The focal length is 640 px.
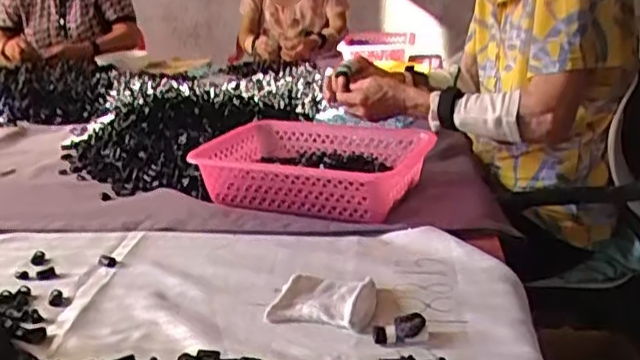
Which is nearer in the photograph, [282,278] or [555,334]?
[282,278]

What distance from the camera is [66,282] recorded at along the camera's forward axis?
2.222 feet

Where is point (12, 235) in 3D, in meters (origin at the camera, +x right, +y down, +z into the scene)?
(-0.384, 0.069, 0.795)

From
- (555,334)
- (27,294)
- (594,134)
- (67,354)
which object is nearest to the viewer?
(67,354)

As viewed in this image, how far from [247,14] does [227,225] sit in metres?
1.033

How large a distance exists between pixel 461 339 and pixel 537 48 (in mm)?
289

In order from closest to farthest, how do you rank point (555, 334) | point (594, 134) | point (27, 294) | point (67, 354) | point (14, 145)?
point (67, 354) → point (27, 294) → point (594, 134) → point (555, 334) → point (14, 145)

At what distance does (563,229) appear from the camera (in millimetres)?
804

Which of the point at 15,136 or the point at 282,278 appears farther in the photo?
the point at 15,136

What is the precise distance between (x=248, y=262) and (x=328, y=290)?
119 mm

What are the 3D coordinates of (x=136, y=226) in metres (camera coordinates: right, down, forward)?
(-0.227, 0.058, 0.788)

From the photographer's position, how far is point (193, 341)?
56.3 cm

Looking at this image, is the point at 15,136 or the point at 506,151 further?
the point at 15,136

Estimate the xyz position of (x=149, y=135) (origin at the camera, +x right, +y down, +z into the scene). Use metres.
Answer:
(-0.266, -0.069, 0.992)

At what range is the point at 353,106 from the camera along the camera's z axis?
0.882 m

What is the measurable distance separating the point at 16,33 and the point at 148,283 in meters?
1.424

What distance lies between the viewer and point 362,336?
0.561 metres

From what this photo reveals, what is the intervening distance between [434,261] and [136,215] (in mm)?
393

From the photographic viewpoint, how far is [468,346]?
52.7 centimetres

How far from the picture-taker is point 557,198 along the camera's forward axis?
0.755 m

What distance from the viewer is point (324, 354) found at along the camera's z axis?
1.772ft

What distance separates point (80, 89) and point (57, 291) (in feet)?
2.577

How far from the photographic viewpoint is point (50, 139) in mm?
1156
